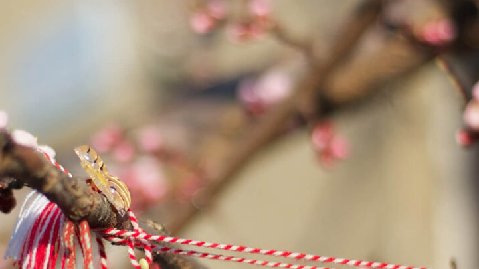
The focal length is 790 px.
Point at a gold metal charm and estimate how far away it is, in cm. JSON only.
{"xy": [104, 179], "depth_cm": 24.4}
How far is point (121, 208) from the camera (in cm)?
24.6
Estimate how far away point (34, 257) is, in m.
0.249
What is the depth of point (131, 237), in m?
0.247
